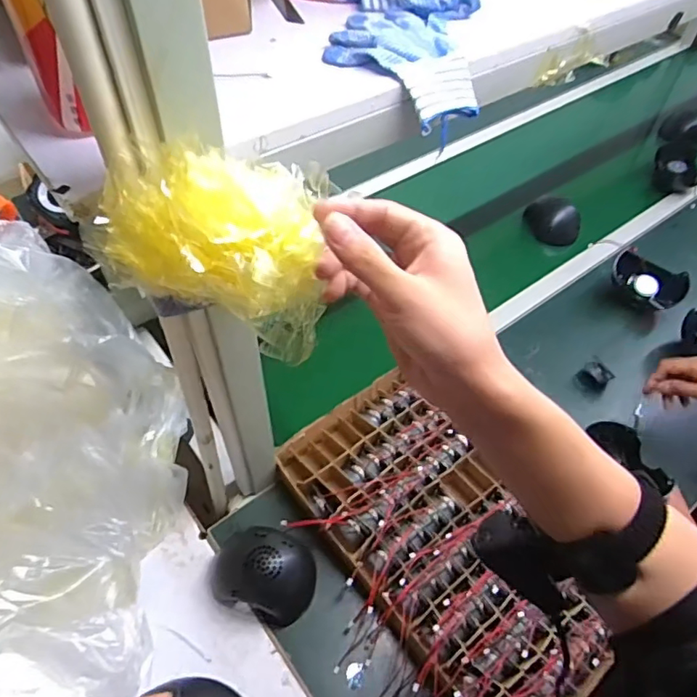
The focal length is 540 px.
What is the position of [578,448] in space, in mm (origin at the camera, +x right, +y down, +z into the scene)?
(124, 54, 290)

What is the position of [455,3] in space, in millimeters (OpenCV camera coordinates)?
(115, -369, 574)

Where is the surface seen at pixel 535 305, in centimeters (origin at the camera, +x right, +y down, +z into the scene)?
(35.1, -8.1, 100.7)

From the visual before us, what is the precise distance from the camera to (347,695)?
0.620 metres

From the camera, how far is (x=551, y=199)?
1.129 m

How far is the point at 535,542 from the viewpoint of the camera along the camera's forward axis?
1.099 feet

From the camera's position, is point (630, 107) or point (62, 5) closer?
point (62, 5)

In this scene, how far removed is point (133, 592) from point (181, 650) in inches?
5.13

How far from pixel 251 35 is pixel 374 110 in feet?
0.558

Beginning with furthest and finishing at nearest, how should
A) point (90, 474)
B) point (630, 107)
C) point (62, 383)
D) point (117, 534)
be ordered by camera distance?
point (630, 107) > point (62, 383) > point (90, 474) > point (117, 534)

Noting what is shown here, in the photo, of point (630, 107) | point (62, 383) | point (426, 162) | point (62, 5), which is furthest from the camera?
point (630, 107)

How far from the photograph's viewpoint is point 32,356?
746mm

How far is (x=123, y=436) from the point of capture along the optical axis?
73.2 centimetres

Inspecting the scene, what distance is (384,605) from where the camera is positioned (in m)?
0.638

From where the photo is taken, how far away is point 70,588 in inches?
19.66

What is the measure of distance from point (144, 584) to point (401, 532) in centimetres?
32.8

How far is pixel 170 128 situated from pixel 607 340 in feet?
2.917

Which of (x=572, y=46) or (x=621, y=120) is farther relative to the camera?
(x=621, y=120)

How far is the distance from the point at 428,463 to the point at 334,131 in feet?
1.551

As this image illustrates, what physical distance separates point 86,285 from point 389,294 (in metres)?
0.763

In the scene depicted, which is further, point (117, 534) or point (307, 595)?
point (307, 595)

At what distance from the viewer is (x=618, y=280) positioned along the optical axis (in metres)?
1.000

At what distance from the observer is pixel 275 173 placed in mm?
355
